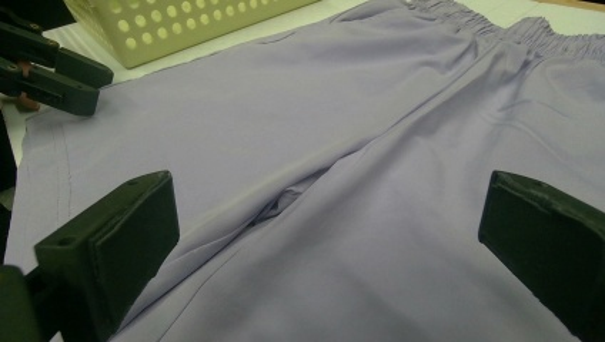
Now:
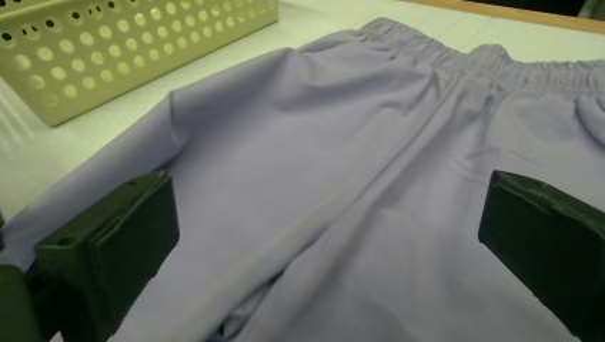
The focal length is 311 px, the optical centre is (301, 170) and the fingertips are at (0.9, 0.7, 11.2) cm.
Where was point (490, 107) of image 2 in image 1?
[526, 70]
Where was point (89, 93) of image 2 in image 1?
[161, 42]
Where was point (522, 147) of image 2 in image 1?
[554, 102]
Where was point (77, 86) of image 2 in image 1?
[153, 34]
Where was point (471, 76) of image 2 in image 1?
[510, 42]
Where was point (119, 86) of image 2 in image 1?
[185, 39]
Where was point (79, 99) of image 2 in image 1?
[152, 46]
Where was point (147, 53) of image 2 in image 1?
[212, 12]
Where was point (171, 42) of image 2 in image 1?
[233, 4]
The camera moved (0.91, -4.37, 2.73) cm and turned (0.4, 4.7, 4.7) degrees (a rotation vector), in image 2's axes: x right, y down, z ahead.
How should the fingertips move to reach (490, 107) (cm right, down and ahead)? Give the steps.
In image 1: (526, 70)
Lens distortion: small
Without the rotation = (526, 70) rotated by (-0.4, -4.7, -4.7) degrees = (481, 61)
Parallax in y = 61 − 107 = -46 px
Pixels from centre = 61 − 170 = -109 px
Depth = (focal length × move down − pixels from centre × move ahead) ÷ parallax = (311 × (-4.37) − (-109) × 2.73) ÷ (-46) = (-1359.07 − (-297.57)) ÷ (-46) = -1061.5 ÷ (-46) = 23.1 cm
Right of the camera = (x − centre x) × depth ÷ focal length = (490 − 301) × 23.1 ÷ 311 = 14.0 cm
Down from the camera = (y − centre y) × depth ÷ focal length = (107 − 170) × 23.1 ÷ 311 = -4.7 cm
From the fingertips = (right, down, depth) − fingertips = (14.0, -4.7, 23.1) − (0.9, 0.7, 11.2) = (13.1, -5.4, 11.9) cm
Between the fingers? no
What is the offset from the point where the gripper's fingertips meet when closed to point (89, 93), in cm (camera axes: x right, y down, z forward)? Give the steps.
In image 1: (161, 42)
Lens distortion: small
Without the rotation = (161, 42) rotated by (-0.4, -4.7, -4.7) degrees = (119, 52)
Parallax in y = 52 − 93 = -41 px
Pixels from centre = 52 − 170 = -118 px
Depth = (focal length × move down − pixels from centre × move ahead) ÷ parallax = (311 × (-4.37) − (-118) × 2.73) ÷ (-41) = (-1359.07 − (-322.14)) ÷ (-41) = -1036.93 ÷ (-41) = 25.3 cm
Right of the camera ≈ -17.4 cm
Down from the camera ≈ -6.4 cm
From the fingertips = (right, down, depth) − fingertips = (-17.4, -6.4, 25.3) − (0.9, 0.7, 11.2) = (-18.3, -7.1, 14.1) cm
Between the fingers? no
